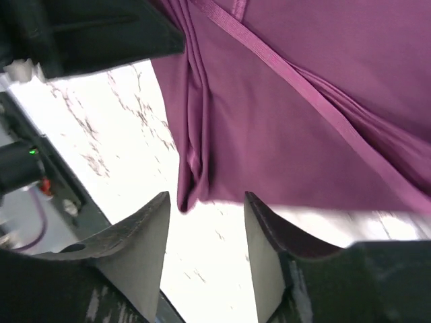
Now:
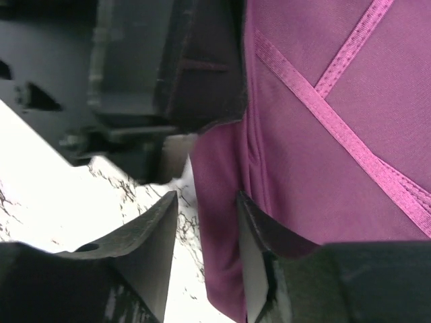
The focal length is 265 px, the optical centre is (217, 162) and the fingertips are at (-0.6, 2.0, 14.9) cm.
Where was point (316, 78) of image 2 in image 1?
[230, 3]
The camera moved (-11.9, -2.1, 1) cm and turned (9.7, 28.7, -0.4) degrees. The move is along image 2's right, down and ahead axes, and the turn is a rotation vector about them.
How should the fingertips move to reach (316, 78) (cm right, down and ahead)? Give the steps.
Same point in image 1: (230, 3)
Lens distortion: small
With the camera's turn undone = (230, 3) rotated by (-9.7, -28.7, 0.4) degrees = (94, 46)
Parallax in x = 94 - 316 = -222 px
Pixels from centre = 94 - 217 = -123 px
Depth = (focal length * move right - pixels from centre * move ahead) / parallax = (265 * (-11.9) - (-123) * 1) / (-222) = (-3153.5 - (-123)) / (-222) = -3030.5 / (-222) = 13.7 cm
Right of the camera = (x - centre x) * depth / focal length = (316 - 217) * 13.7 / 265 = 5.1 cm
Down from the camera = (y - centre y) * depth / focal length = (78 - 162) * 13.7 / 265 = -4.3 cm
From the fingertips = (right, down, depth) - fingertips = (5.1, -4.3, 13.7) - (-0.6, 2.0, 14.9) = (5.7, -6.3, -1.2) cm
Between the fingers? no
